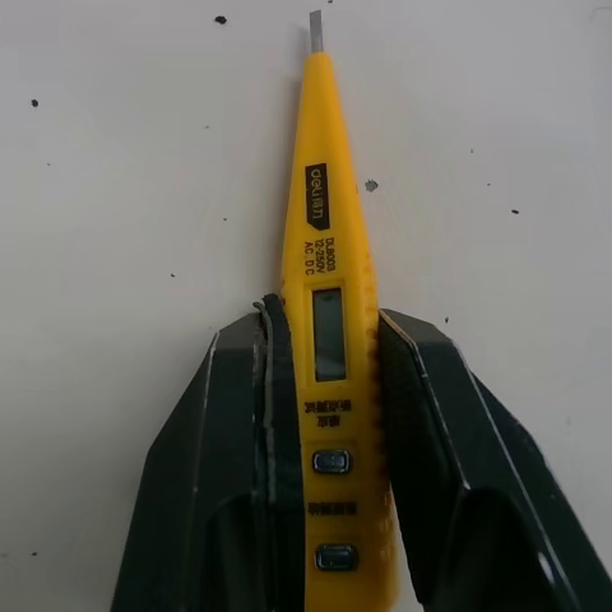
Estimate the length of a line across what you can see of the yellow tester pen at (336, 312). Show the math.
Physical size: about 1.7 cm
Endpoints: (287, 316), (376, 309)
Apparent size = sqrt((376 - 287)^2 + (316 - 309)^2) = 89 px
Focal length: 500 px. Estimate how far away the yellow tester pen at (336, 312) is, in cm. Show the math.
Distance = focal length * physical size / apparent size = 500 * 1.7 / 89 = 9.6 cm
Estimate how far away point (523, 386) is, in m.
0.10
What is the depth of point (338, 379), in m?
0.09
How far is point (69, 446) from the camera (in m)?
0.10
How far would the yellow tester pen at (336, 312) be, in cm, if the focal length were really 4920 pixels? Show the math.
Distance = focal length * physical size / apparent size = 4920 * 1.7 / 89 = 94.0 cm
